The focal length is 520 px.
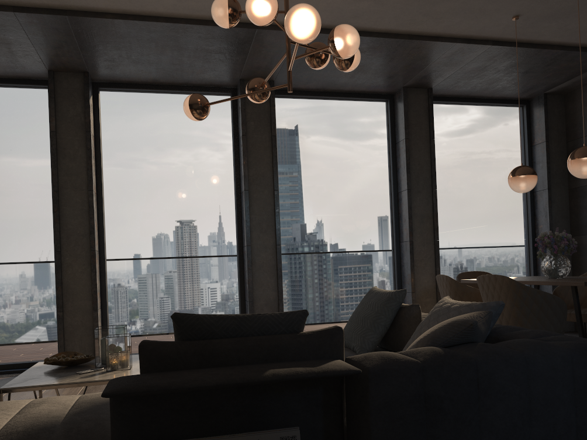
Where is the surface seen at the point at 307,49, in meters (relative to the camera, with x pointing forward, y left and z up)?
(3.89, -0.10, 1.23)

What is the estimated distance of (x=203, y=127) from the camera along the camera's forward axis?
5887 mm

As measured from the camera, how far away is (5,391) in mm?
2860

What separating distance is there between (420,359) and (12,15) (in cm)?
413

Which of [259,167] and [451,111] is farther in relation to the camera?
[451,111]

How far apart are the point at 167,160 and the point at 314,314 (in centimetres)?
240

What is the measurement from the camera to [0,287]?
5223mm

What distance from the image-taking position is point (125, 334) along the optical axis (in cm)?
343

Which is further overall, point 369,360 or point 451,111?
point 451,111

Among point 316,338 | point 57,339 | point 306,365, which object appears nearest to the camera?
point 306,365

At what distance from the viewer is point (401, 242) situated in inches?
245

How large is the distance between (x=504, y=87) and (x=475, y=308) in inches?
183

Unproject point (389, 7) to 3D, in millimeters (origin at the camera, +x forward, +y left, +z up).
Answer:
(4445, -790, 1744)

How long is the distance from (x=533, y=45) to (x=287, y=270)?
340 cm

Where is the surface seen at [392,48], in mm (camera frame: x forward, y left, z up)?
(5115, -943, 1636)

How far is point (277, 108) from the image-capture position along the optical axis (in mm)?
6111

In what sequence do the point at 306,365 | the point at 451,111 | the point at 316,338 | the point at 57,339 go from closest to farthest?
the point at 306,365 < the point at 316,338 < the point at 57,339 < the point at 451,111

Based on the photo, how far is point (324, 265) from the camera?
6.05m

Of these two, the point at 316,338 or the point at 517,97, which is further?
the point at 517,97

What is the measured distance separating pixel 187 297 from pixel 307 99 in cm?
268

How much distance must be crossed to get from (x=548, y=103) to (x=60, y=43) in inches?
221

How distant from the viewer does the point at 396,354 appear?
1.87 m

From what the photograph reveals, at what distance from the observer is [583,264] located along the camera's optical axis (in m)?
6.36
